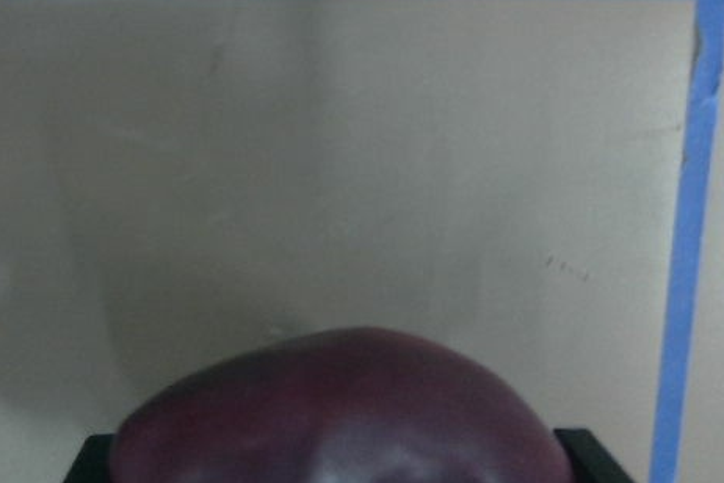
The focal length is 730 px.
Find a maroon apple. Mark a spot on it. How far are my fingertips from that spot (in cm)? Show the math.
Where the fingertips would meet: at (333, 450), depth ≈ 16.0 cm
Maroon apple: at (361, 444), depth ≈ 13.6 cm
Ahead = object depth − fingertip depth = 13.6 − 16.0 = -2.4 cm
Right of the fingertips ≈ 0.3 cm
Down from the fingertips ≈ -1.0 cm
Straight-line distance = √(ahead² + right² + down²) = √((-2.4)² + 0.3² + (-1.0)²) = 2.6 cm
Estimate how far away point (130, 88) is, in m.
0.150
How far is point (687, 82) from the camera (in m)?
0.190
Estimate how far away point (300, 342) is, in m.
0.157
